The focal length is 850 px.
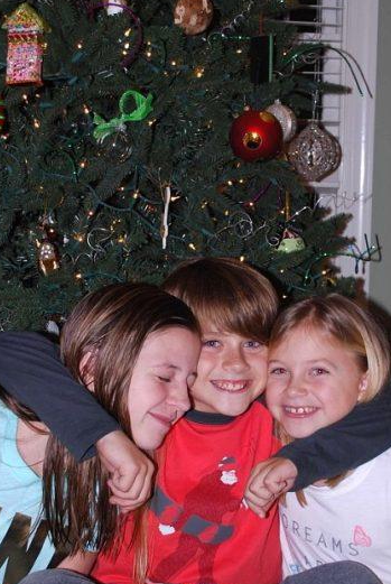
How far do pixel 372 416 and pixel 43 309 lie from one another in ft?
2.97

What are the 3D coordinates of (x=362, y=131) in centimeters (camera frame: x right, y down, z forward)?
(67, -64, 342)

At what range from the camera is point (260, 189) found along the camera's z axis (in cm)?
234

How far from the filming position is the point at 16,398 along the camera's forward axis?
1395 millimetres

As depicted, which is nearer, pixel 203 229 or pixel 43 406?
pixel 43 406

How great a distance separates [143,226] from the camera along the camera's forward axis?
2227 millimetres

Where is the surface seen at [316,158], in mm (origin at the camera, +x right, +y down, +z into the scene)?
(397, -437, 2804)

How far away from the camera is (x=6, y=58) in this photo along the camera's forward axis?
6.74 ft

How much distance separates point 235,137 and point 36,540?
1166mm

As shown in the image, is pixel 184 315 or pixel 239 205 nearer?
pixel 184 315

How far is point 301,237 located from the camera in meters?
2.36

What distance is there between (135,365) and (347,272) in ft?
7.03

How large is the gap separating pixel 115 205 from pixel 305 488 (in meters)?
1.00

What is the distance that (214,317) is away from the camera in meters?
1.65

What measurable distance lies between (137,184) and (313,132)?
803 millimetres

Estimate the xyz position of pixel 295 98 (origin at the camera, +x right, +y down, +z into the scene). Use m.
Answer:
(0.29, -0.56, 2.50)

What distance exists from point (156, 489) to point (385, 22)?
8.07 feet

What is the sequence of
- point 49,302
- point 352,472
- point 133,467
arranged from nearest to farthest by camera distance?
1. point 133,467
2. point 352,472
3. point 49,302

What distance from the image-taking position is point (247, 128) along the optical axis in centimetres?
215

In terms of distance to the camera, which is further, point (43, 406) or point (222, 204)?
point (222, 204)

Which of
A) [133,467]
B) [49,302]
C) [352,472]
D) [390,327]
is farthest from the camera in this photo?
[390,327]

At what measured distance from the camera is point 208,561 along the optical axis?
5.16ft

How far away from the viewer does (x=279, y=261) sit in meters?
2.20
